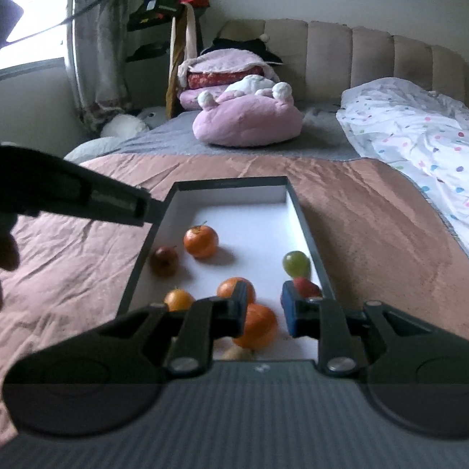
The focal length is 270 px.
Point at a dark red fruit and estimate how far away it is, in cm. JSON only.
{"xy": [164, 261], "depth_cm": 26.7}
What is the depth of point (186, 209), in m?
0.400
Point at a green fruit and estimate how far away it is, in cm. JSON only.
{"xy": [295, 262], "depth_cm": 27.2}
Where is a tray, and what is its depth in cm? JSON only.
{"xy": [230, 182], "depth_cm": 40.5}
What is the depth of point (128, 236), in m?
0.343
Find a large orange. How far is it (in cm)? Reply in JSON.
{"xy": [259, 327], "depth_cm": 19.0}
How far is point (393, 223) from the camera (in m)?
0.372
